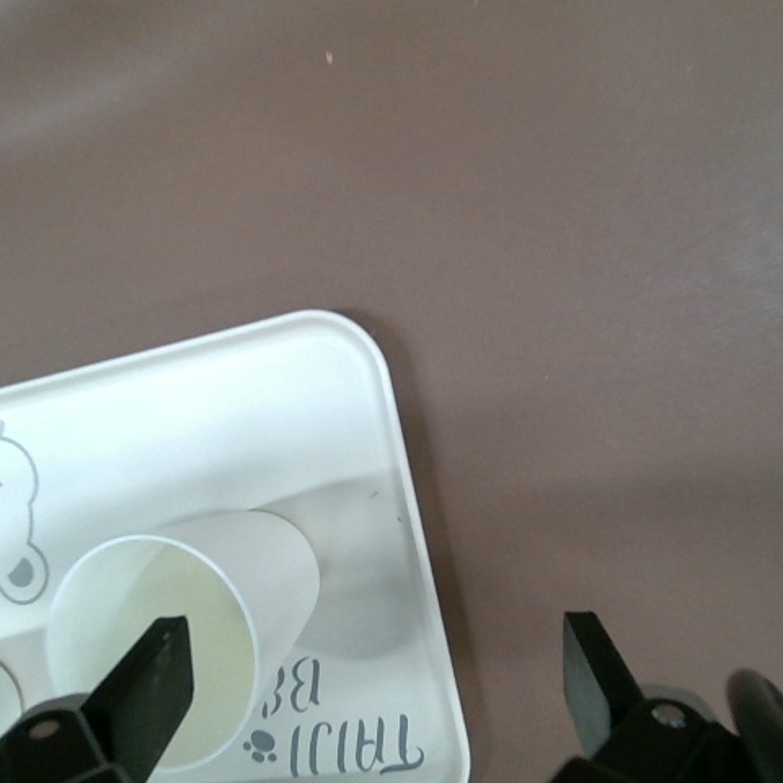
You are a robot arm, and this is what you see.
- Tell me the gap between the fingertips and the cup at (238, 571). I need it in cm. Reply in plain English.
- The cup at (238, 571) is located 5.7 centimeters from the end effector's fingertips.
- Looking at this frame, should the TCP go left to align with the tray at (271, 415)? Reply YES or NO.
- YES
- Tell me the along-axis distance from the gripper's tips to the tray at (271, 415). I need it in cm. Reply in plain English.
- The axial distance from the jaws to the tray at (271, 415) is 11.6 centimeters.
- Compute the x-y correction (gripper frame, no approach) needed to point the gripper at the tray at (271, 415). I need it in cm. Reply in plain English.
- In the gripper's own frame, pointing the fingers straight at the tray at (271, 415) calls for a shift of 5.2 centimeters to the left and 3.8 centimeters up.
